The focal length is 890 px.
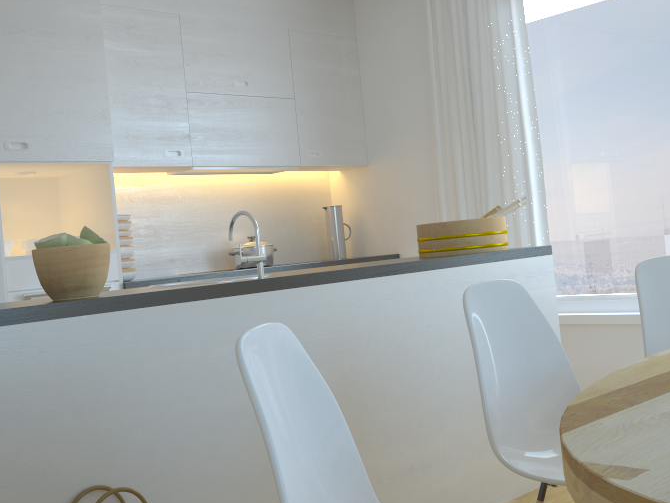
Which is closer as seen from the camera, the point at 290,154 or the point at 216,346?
the point at 216,346

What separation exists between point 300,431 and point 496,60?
382cm

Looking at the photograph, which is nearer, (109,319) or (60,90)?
(109,319)

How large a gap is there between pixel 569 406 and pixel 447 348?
1.76 meters

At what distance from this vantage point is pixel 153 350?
7.78ft

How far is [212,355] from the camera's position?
250 centimetres

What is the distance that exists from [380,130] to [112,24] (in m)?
1.91

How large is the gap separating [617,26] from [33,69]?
295cm

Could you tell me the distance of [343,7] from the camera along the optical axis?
580 centimetres

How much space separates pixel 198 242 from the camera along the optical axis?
5.37 metres

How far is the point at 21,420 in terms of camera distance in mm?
2114

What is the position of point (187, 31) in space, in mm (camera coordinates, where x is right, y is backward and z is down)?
(-827, -4933, -1234)

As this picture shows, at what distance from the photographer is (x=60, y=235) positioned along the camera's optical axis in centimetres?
235

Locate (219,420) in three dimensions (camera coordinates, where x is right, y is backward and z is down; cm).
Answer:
(-32, -250, 47)

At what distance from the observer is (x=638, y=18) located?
178 inches

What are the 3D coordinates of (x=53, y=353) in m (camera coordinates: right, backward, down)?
(-0.69, -2.18, 0.25)

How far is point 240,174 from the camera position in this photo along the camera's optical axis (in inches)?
216

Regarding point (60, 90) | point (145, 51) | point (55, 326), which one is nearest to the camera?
point (55, 326)

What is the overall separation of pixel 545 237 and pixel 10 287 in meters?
2.78

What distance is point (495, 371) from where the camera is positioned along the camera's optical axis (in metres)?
2.17

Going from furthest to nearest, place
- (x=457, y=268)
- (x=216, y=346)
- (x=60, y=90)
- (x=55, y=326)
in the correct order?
(x=60, y=90)
(x=457, y=268)
(x=216, y=346)
(x=55, y=326)

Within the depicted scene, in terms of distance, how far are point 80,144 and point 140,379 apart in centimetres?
219

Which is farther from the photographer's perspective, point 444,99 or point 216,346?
point 444,99
